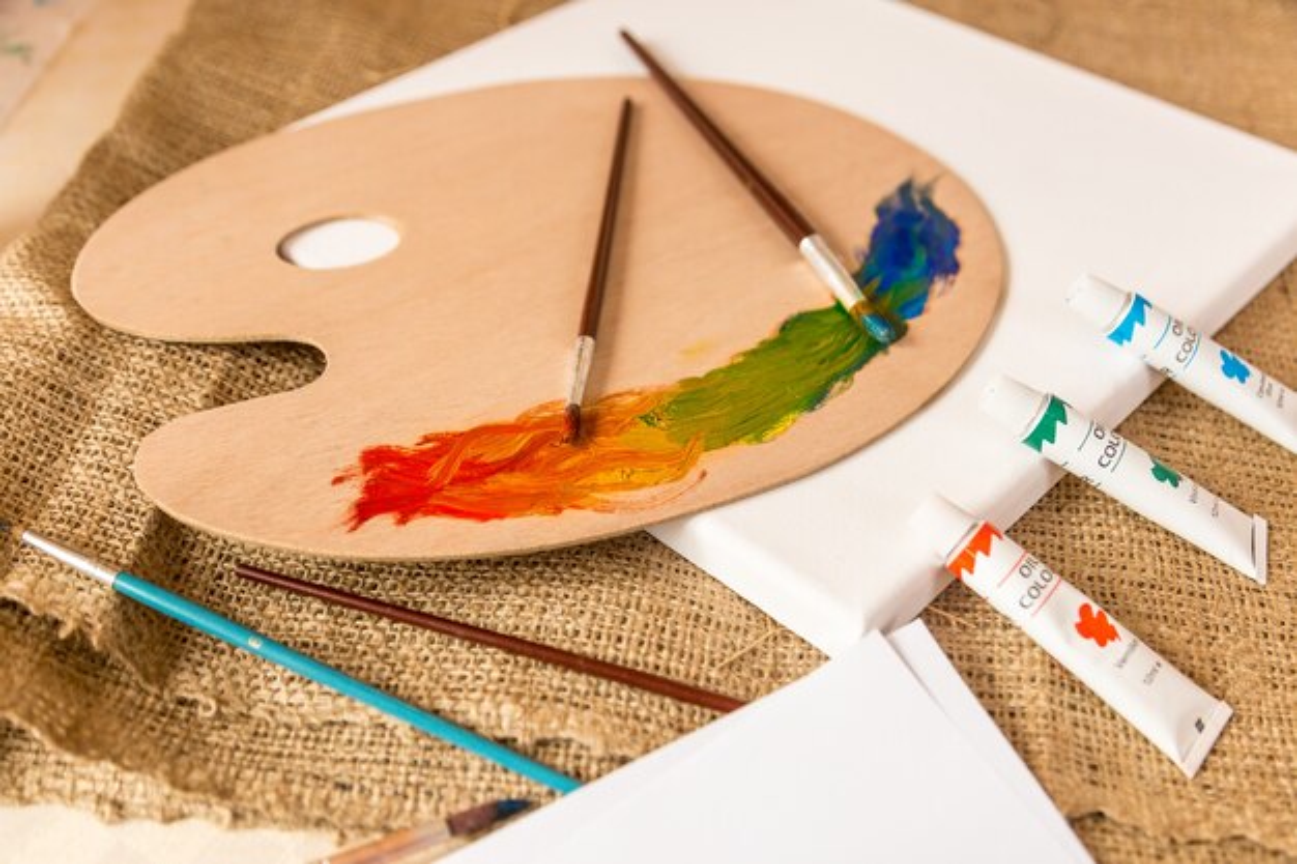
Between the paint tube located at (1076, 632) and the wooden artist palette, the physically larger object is the wooden artist palette.
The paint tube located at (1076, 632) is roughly 1.8 centimetres across.
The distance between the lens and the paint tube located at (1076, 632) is 59.0 centimetres.
